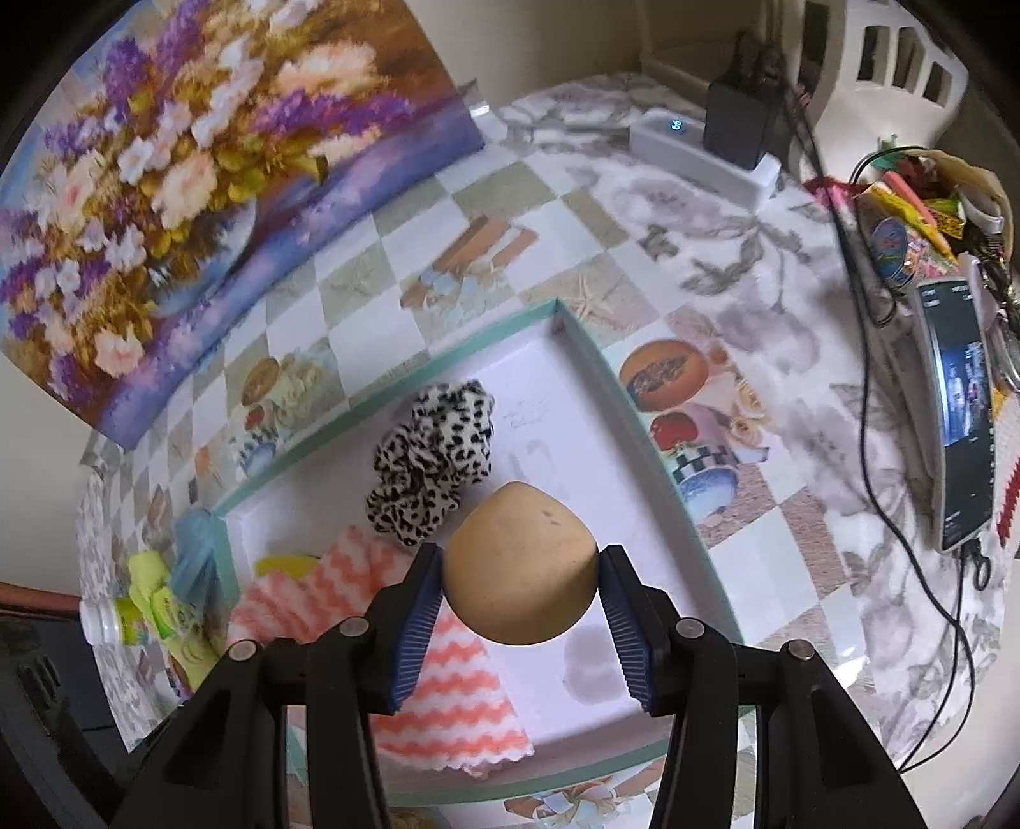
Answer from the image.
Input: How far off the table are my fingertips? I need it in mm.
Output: 68 mm
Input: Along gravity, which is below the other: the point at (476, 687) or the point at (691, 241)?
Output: The point at (691, 241)
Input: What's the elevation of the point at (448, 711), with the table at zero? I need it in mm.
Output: 36 mm
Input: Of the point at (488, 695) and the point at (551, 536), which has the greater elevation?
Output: The point at (551, 536)
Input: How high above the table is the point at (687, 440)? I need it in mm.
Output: 0 mm
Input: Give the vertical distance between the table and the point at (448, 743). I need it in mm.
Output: 42 mm
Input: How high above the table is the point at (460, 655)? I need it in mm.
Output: 24 mm
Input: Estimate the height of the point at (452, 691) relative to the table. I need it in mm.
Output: 31 mm
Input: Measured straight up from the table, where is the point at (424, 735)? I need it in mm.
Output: 45 mm
